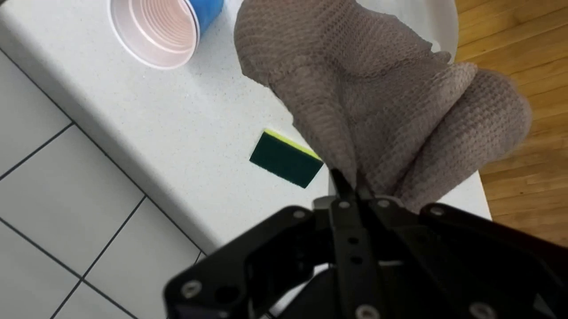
Input: Which object has the greater depth, the wooden floor at 523,190 or the surface at 232,126?
Output: The wooden floor at 523,190
Input: What is the distance between the camera and the surface at 40,77?
Output: Roughly 56.6 centimetres
Input: Estimate the distance from the camera to the surface at 543,88.
Output: Roughly 121.7 centimetres
Input: Estimate the distance from the camera to the surface at 334,199.
Output: Roughly 13.2 centimetres
Input: How far is the surface at 232,126 located from the wooden floor at 523,190?
Output: Roughly 156.7 centimetres
Input: Along the viewing direction, how far away is the surface at 345,296?
Output: Roughly 7.4 centimetres
Input: How much distance separates the camera from the surface at 506,160?
Output: Roughly 144.2 centimetres
